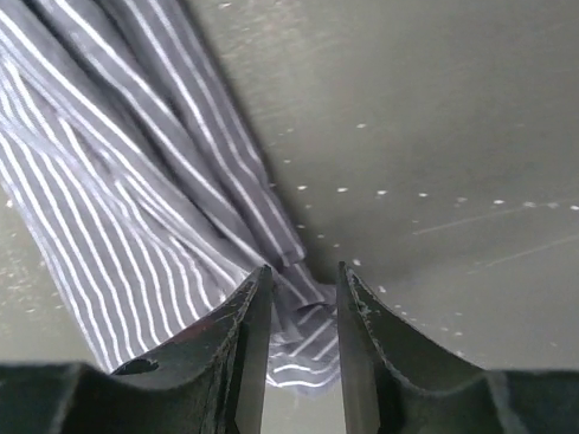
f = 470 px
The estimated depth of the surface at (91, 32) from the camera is 14.3 cm.
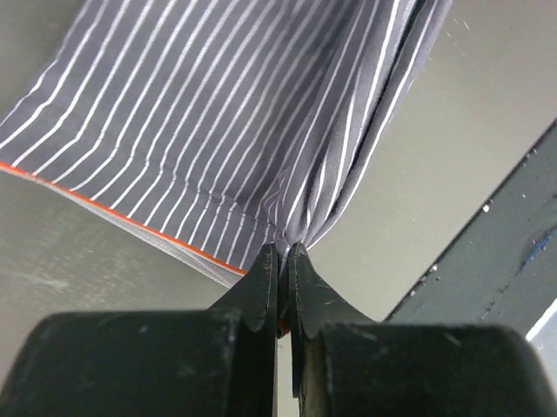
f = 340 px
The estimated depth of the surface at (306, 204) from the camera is 14.3 cm.
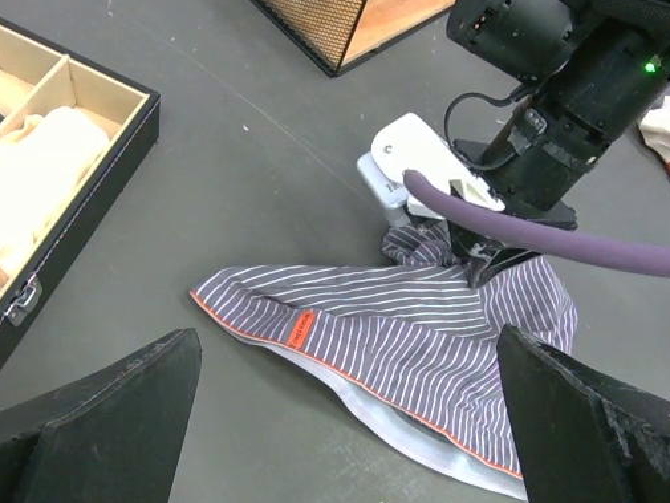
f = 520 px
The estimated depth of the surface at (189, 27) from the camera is 47.2 cm.
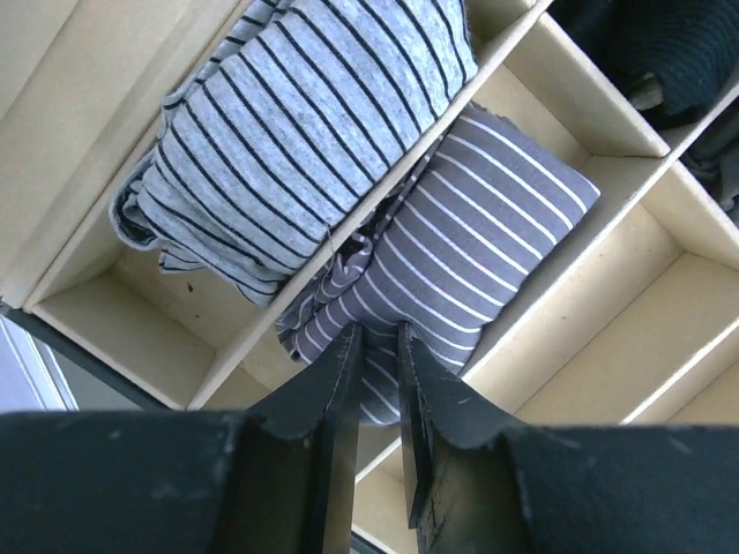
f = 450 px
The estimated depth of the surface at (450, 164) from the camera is 13.2 cm.
